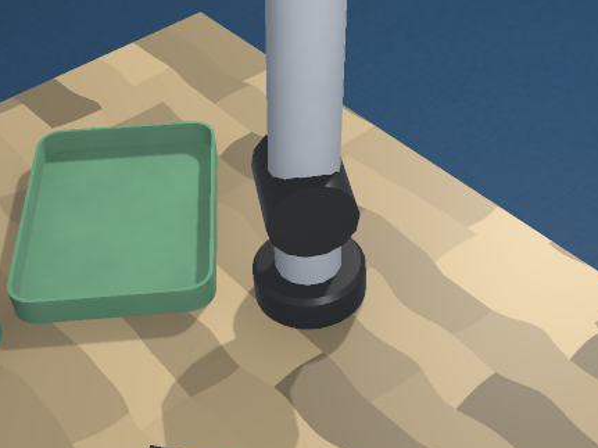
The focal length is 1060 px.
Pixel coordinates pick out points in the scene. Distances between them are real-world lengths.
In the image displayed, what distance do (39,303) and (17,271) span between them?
0.170 feet

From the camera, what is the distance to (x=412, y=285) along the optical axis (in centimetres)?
87.7

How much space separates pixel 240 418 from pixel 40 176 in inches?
13.45

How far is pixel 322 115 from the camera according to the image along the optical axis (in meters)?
0.727

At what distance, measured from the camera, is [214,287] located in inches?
34.49

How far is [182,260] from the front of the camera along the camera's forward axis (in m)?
0.909

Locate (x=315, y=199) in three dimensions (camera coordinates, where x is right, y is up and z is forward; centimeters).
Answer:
(1.2, 1.8, 76.1)

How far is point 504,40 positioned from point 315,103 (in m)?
1.592

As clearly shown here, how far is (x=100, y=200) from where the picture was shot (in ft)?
3.189

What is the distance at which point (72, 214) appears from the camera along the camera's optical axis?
960 mm

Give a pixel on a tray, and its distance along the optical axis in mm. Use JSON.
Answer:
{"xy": [118, 224], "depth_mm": 947}

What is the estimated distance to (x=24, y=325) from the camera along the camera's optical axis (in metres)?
0.869

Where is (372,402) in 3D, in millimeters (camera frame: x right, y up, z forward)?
(55, -134, 790)

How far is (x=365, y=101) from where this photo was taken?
2.087 m
